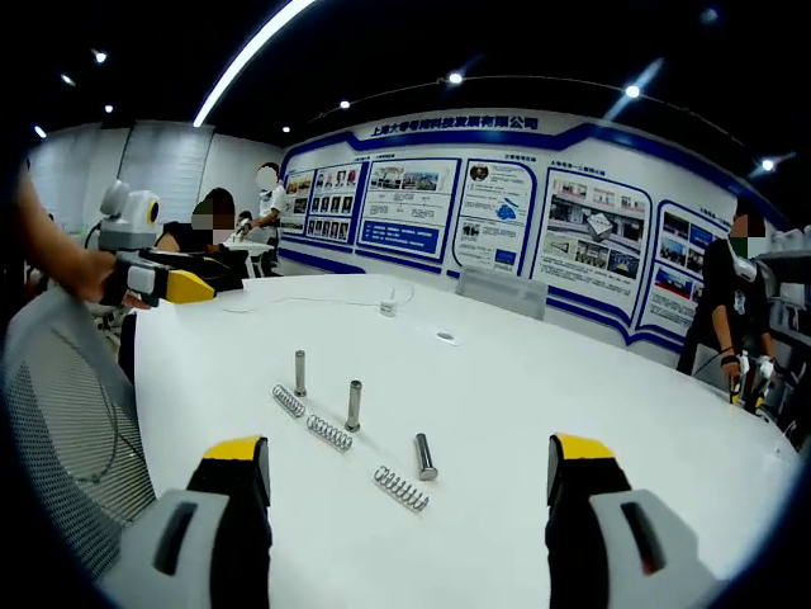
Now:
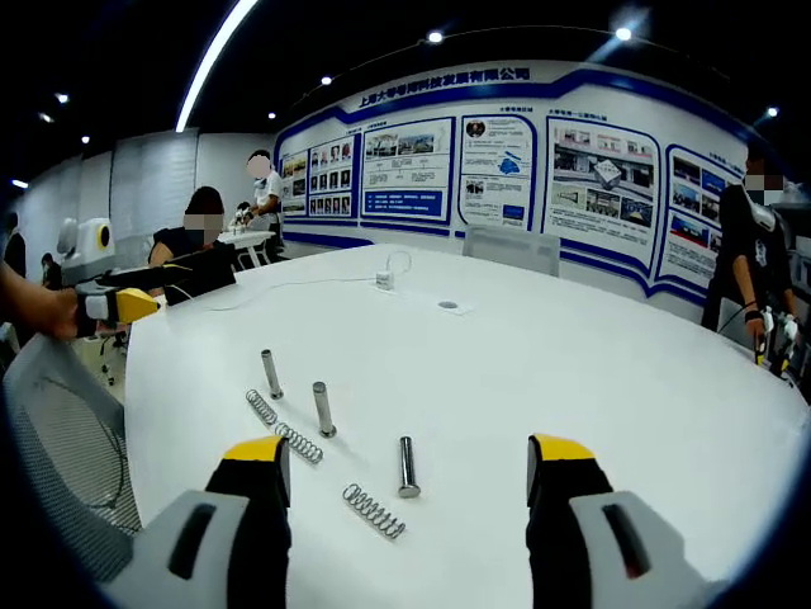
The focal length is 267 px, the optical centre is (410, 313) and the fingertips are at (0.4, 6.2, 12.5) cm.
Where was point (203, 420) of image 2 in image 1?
[228, 408]
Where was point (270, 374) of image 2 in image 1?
[299, 374]
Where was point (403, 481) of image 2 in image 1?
[422, 466]
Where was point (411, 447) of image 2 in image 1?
[426, 442]
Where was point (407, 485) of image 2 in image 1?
[427, 468]
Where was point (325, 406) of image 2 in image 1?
[355, 403]
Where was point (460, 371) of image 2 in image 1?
[460, 389]
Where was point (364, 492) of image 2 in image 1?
[392, 473]
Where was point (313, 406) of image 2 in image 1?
[345, 402]
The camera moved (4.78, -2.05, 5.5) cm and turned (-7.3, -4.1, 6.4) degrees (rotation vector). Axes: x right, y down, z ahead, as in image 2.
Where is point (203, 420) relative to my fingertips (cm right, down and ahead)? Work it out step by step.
Same point in image 1: (228, 408)
Lens distortion: too large to triangulate
Depth: about 20.6 cm
Right of the camera: about -22.3 cm
Down from the camera: about 11.5 cm
From the fingertips = (right, down, depth) - fingertips = (-22.3, 11.5, 20.6) - (0.4, 6.2, 12.5) = (-22.7, 5.3, 8.1) cm
Between the fingers? no
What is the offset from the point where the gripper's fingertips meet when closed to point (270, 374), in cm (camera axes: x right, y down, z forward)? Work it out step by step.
Same point in image 1: (299, 374)
Lens distortion: too large to triangulate
Depth: about 25.2 cm
Right of the camera: about -14.9 cm
Down from the camera: about 6.5 cm
From the fingertips = (right, down, depth) - fingertips = (-14.9, 6.5, 25.2) - (0.4, 6.2, 12.5) = (-15.3, 0.3, 12.7) cm
Between the fingers? no
